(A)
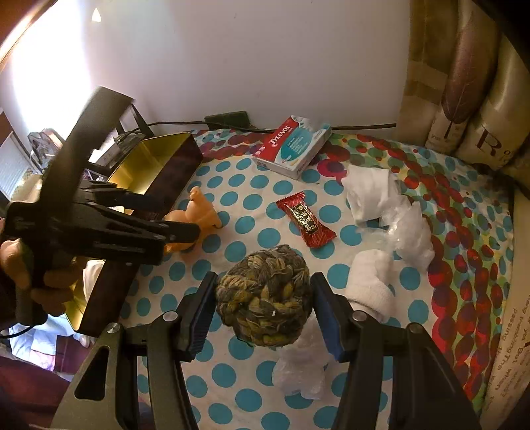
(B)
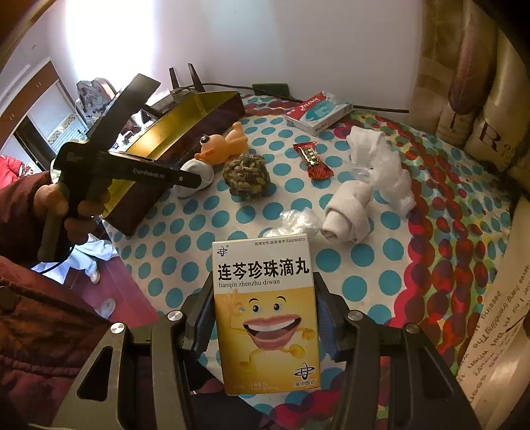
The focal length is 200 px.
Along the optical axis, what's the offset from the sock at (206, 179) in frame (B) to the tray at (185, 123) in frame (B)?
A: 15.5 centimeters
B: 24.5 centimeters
A
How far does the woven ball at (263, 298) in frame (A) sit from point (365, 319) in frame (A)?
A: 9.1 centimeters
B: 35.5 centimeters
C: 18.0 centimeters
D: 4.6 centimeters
D
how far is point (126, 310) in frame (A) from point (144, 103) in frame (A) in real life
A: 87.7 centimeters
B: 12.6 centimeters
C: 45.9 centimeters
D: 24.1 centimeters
C
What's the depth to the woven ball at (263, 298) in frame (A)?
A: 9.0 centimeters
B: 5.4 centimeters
A
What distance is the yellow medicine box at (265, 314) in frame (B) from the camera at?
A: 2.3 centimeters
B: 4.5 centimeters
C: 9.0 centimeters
C
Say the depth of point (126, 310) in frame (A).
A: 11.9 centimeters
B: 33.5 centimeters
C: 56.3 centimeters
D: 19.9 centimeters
D
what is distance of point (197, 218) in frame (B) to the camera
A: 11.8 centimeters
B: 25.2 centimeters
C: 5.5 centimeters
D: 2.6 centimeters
B
